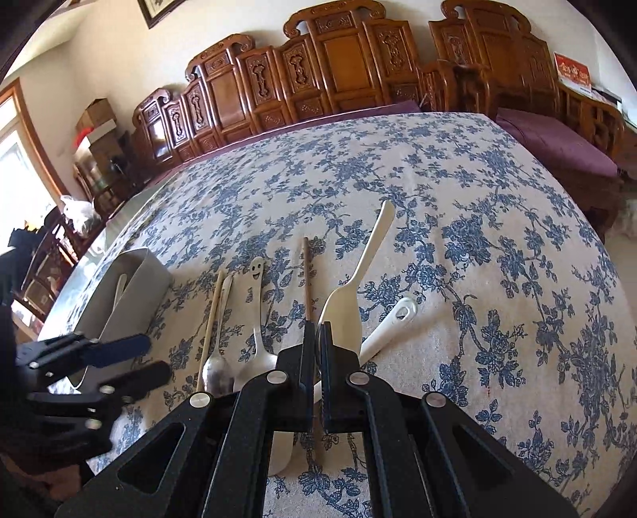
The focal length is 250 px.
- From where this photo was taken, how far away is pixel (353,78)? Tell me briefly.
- Close to 90.1cm.
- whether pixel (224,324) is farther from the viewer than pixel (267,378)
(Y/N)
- Y
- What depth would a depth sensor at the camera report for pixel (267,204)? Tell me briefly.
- 33.5cm, roughly.
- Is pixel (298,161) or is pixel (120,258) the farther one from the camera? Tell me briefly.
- pixel (298,161)
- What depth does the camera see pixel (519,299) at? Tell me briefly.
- Maybe 14.2cm.
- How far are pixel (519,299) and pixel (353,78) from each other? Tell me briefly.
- Best guess: 120.2cm.
